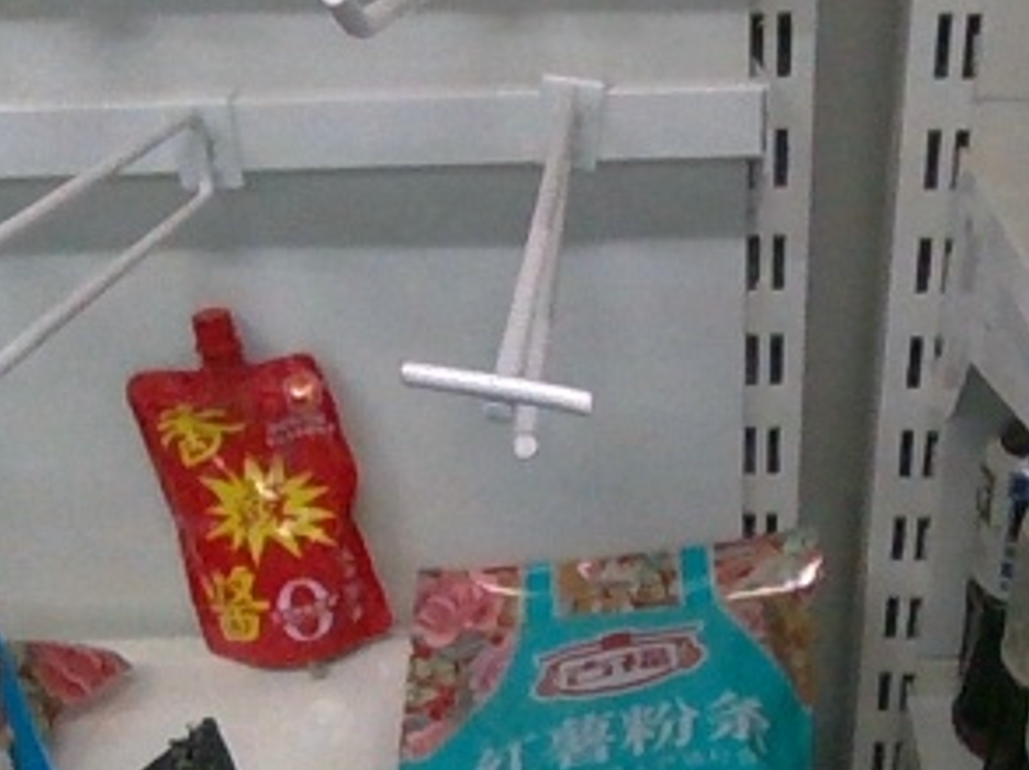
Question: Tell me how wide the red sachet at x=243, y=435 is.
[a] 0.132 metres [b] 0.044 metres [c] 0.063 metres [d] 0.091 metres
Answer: d

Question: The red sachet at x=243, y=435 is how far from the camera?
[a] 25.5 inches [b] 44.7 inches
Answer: a

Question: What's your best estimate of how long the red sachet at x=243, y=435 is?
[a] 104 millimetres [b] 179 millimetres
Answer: b

